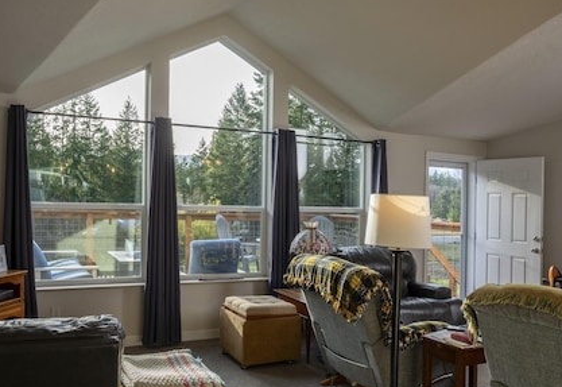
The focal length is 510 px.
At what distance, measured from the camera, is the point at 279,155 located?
5111 millimetres

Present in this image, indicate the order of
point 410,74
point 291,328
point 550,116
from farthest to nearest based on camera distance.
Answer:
point 550,116 > point 410,74 > point 291,328

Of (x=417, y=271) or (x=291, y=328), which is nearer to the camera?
(x=291, y=328)

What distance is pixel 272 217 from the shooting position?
199 inches

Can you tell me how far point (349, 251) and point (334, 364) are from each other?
1479 millimetres

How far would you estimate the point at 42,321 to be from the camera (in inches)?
71.0

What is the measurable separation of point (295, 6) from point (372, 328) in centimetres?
297

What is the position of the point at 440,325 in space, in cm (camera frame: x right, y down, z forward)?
(98, 82, 318)

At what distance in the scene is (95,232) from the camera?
4.48 meters

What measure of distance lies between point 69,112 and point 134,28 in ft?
3.18

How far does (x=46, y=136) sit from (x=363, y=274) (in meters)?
2.99

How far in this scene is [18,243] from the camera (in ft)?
12.9

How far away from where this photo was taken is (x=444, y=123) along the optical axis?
571 centimetres

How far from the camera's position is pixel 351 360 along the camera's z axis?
3.25 meters

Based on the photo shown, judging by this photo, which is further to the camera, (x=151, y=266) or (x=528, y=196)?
(x=528, y=196)

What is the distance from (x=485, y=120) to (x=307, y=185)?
6.71 feet

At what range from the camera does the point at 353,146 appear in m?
5.80

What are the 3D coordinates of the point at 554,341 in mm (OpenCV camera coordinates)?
(1095, 598, 2090)

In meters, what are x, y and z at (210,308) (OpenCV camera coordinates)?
(-0.68, 1.10, 4.84)

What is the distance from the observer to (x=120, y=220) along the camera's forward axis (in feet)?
15.1

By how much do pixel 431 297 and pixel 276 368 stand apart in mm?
1578

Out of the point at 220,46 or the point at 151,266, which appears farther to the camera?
the point at 220,46

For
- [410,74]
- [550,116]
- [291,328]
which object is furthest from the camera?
[550,116]
